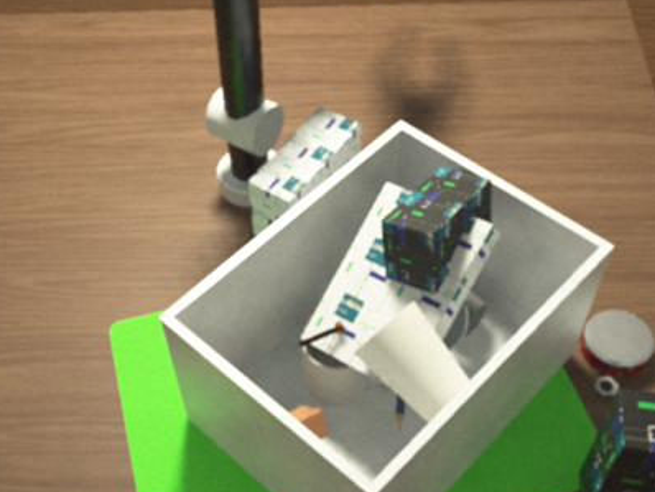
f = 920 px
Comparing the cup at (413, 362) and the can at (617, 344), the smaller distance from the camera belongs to the cup.
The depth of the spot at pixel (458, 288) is 1.02 m.
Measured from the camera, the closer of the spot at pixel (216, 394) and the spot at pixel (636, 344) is the spot at pixel (216, 394).
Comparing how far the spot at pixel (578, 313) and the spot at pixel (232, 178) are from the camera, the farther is the spot at pixel (232, 178).
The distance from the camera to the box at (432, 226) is 0.99 m.
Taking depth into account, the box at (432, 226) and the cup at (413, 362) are 0.15 m apart.
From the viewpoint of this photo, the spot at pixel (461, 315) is 1.12 m away.
